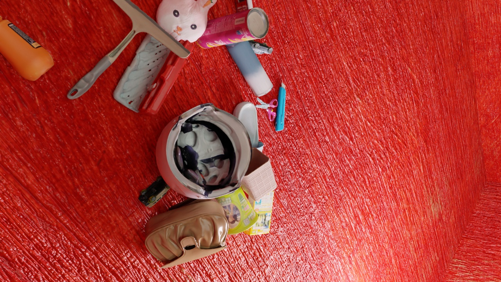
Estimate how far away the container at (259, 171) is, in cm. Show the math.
Opposite edges: (256, 148), (256, 200)
Physical size parallel to the image plane: about 14.6 cm
Size in the image = 200 - 148 = 52 px
Focal length: about 360 px
Depth = focal length * physical size / size in the image = 360 * 14.6 / 52 = 101.1 cm
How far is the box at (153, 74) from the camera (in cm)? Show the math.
Opposite edges: (166, 47), (130, 109)
Physical size parallel to the image plane: about 16.7 cm
Size in the image = sqrt((166 - 130)^2 + (109 - 47)^2) = 72 px
Depth = focal length * physical size / size in the image = 360 * 16.7 / 72 = 83.5 cm
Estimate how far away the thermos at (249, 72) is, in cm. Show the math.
Opposite edges: (236, 43), (264, 94)
Physical size parallel to the image plane: about 16.9 cm
Size in the image = sqrt((264 - 236)^2 + (94 - 43)^2) = 58 px
Depth = focal length * physical size / size in the image = 360 * 16.9 / 58 = 104.9 cm
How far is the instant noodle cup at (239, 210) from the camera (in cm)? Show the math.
Opposite edges: (229, 193), (246, 230)
Physical size parallel to the image plane: about 11.4 cm
Size in the image = sqrt((246 - 229)^2 + (230 - 193)^2) = 41 px
Depth = focal length * physical size / size in the image = 360 * 11.4 / 41 = 100.1 cm
